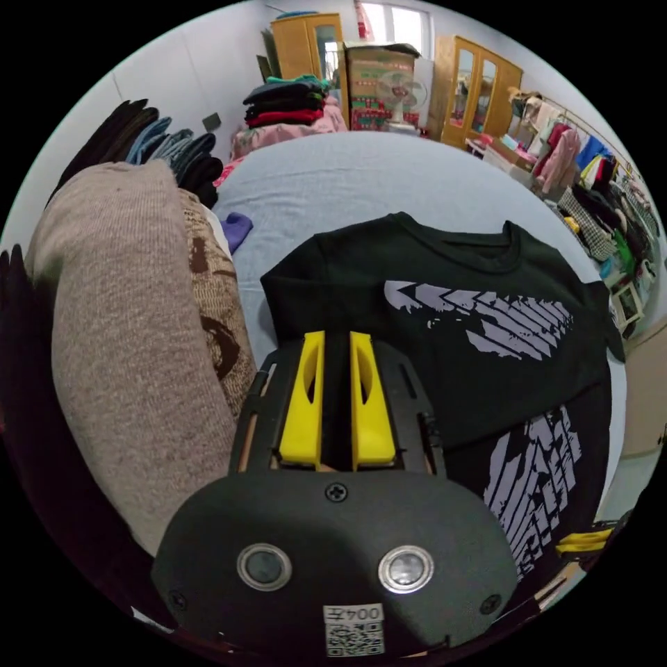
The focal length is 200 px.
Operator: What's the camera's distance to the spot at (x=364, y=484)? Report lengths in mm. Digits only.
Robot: 48
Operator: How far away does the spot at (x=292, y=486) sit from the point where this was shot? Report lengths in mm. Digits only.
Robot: 47
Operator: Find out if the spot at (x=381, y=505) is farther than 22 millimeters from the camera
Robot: yes
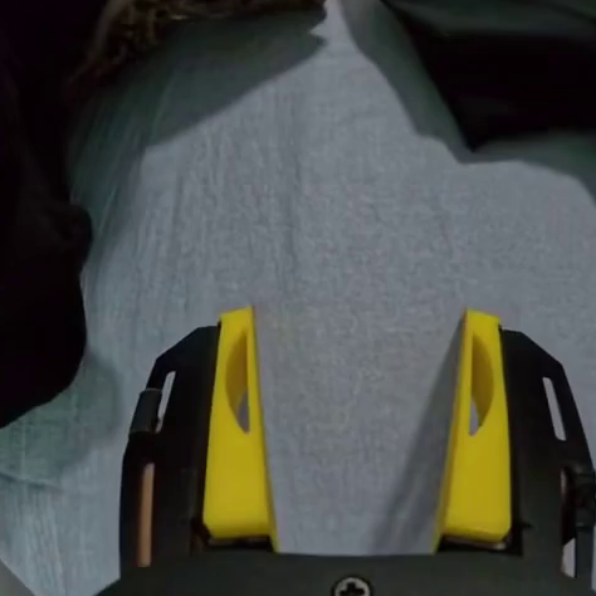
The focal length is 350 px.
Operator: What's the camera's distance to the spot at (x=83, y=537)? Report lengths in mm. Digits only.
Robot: 158
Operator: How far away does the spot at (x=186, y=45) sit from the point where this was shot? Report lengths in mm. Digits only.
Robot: 238
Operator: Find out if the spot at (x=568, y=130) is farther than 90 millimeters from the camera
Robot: yes
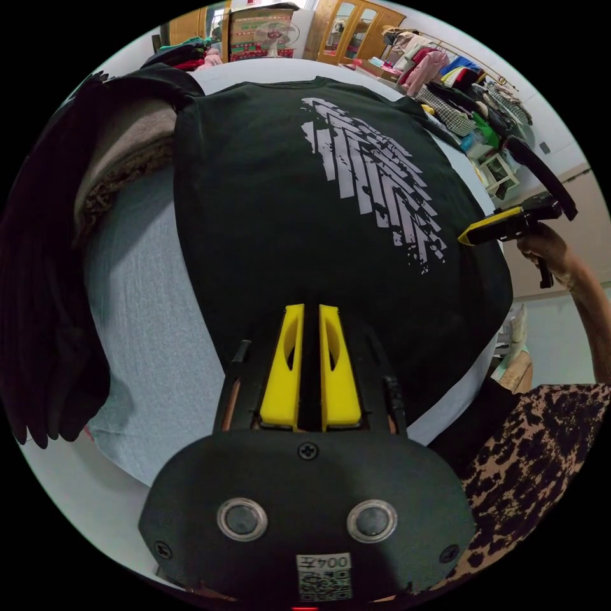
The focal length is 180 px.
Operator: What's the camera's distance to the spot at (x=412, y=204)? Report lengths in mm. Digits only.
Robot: 204
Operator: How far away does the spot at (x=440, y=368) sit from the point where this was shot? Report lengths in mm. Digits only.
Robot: 192
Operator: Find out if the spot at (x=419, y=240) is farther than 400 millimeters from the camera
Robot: no
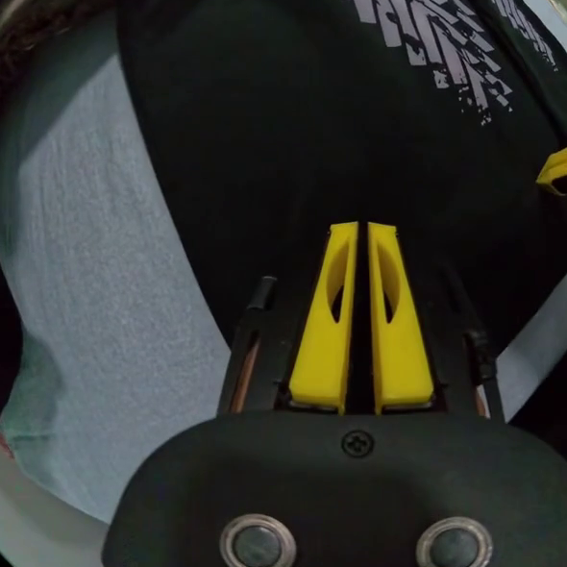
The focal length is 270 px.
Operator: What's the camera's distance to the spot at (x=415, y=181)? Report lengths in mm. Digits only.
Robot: 157
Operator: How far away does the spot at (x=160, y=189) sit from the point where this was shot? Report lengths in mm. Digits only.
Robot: 158
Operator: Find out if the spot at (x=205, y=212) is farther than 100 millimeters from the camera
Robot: yes
